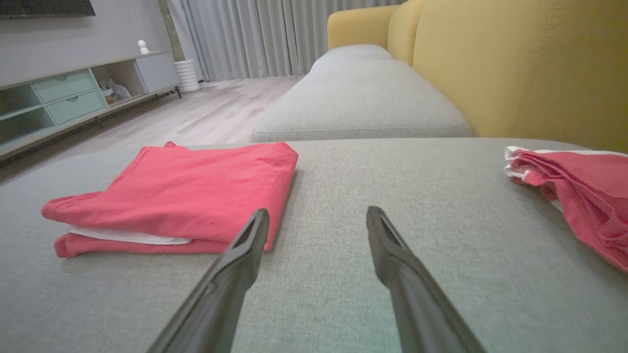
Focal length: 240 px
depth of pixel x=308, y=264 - 18.7 centimetres.
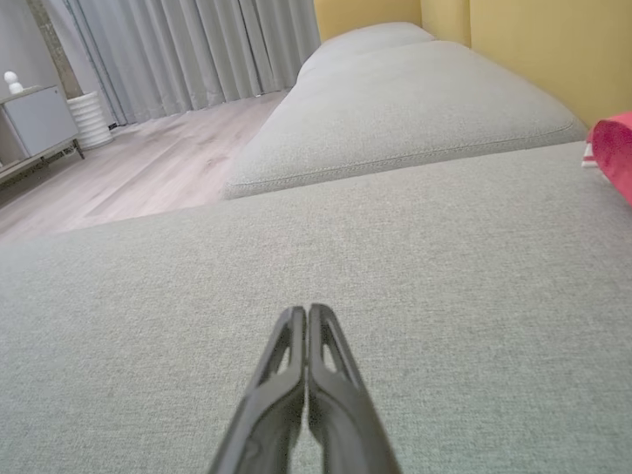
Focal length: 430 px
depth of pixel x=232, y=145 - 233.1 centimetres.
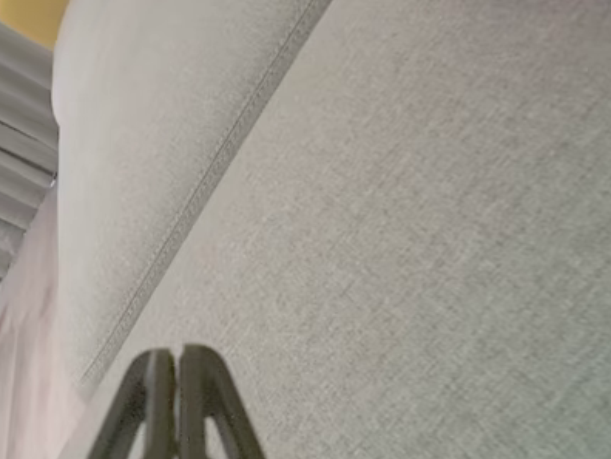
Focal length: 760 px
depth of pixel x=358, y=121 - 30.3 centimetres.
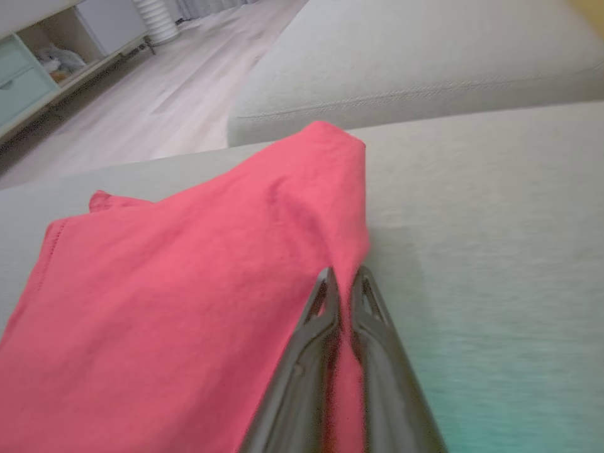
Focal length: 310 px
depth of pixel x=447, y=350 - 11.7 centimetres.
